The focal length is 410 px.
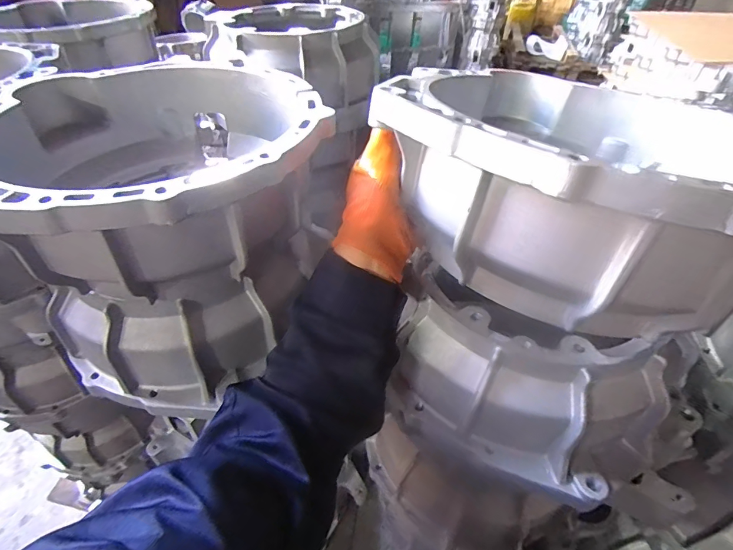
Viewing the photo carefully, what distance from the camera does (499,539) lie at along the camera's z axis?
52.2 centimetres

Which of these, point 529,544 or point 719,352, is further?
point 529,544

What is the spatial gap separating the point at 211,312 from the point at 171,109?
0.295m

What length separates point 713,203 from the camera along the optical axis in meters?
0.216

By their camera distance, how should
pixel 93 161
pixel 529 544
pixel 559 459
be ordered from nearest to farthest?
pixel 559 459 → pixel 93 161 → pixel 529 544

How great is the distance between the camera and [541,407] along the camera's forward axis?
0.354 meters

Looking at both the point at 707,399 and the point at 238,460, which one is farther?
the point at 707,399

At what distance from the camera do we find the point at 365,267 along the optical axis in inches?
13.18

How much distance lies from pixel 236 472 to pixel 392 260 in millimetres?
193

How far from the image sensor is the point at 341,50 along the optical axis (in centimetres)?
63.6

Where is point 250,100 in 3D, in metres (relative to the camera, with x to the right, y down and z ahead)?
(-0.142, -0.210, 0.487)

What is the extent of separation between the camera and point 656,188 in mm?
220

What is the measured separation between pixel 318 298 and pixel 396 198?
0.105m

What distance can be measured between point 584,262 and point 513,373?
0.393ft

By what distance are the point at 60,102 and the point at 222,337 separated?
35.4cm

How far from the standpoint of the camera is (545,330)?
0.366 meters

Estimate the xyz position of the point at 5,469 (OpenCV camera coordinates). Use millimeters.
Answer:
(-1373, 736, 1447)

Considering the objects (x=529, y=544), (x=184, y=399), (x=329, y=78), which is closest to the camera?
(x=184, y=399)

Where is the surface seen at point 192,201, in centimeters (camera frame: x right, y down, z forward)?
(-12.0, -5.0, 27.2)

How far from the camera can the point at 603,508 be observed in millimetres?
583

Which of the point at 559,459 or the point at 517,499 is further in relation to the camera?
the point at 517,499

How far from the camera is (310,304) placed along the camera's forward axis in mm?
348

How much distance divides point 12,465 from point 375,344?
1879 mm
